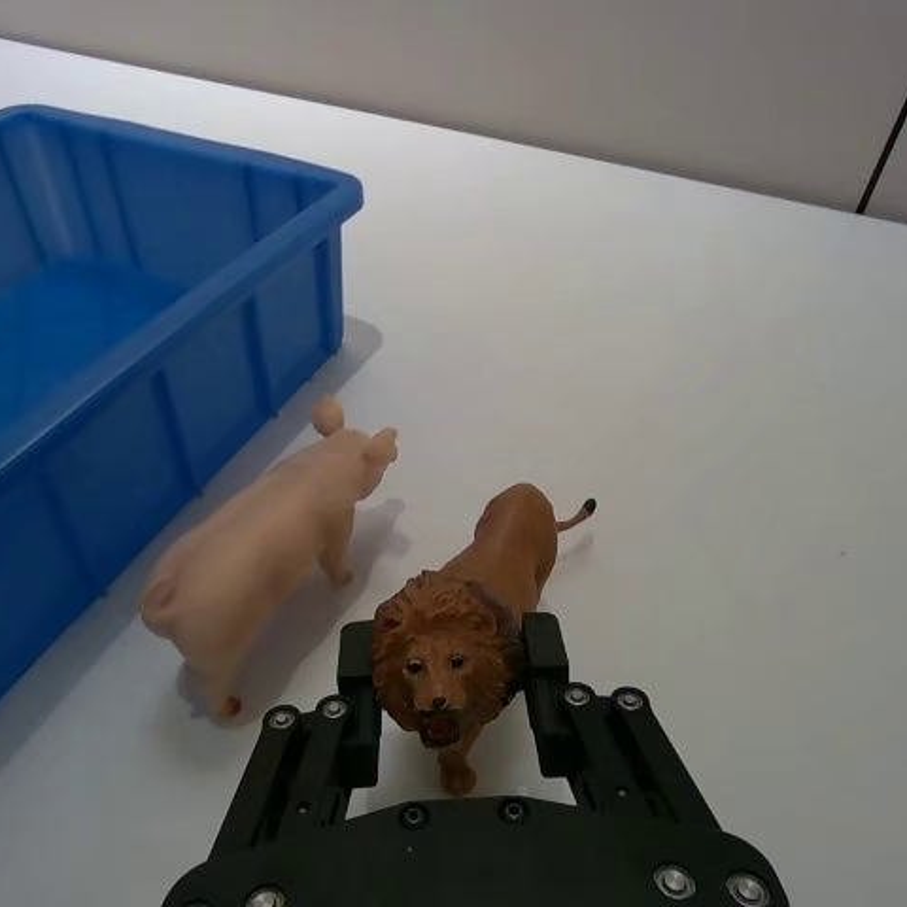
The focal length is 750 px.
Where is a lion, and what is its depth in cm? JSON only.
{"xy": [490, 569], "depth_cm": 17.6}
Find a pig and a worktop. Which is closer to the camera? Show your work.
Pig: pixel (273, 548), depth ≈ 19.3 cm
Worktop: pixel (735, 378), depth ≈ 33.1 cm
Comparison: 19.3 < 33.1
Closer: pig
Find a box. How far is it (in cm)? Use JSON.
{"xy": [114, 444], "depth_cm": 20.9}
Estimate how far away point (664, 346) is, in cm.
34.6
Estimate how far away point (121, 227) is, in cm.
34.9
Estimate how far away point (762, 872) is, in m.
0.099
